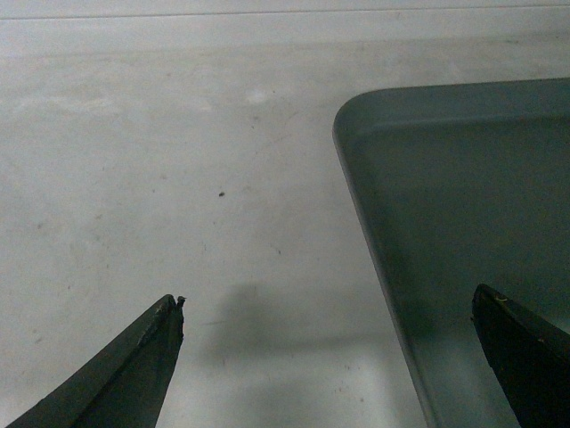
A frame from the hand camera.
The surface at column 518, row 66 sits 0.240 m from the camera.
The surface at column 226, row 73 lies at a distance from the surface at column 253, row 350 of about 0.173 m.
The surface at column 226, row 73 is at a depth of 0.222 m.
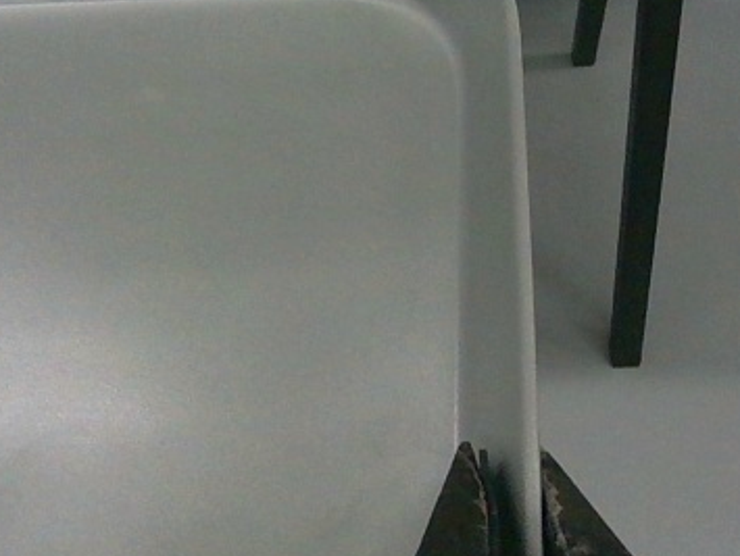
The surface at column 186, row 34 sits 0.145 m from the camera.
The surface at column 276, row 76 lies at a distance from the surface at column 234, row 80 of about 0.007 m.
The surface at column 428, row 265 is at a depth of 0.118 m.
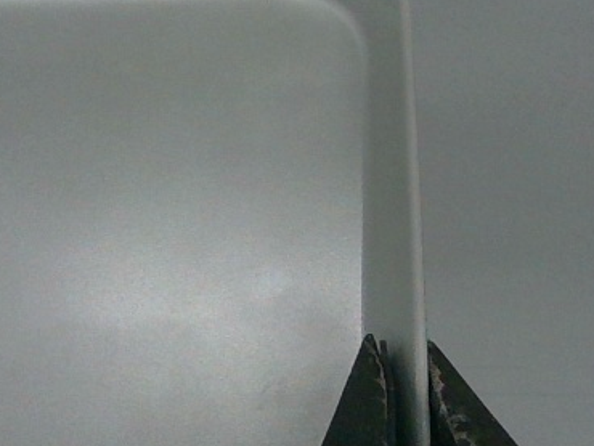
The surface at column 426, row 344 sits 0.089 m from the camera.
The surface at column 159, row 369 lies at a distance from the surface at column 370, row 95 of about 0.063 m.
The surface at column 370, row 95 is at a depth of 0.124 m.
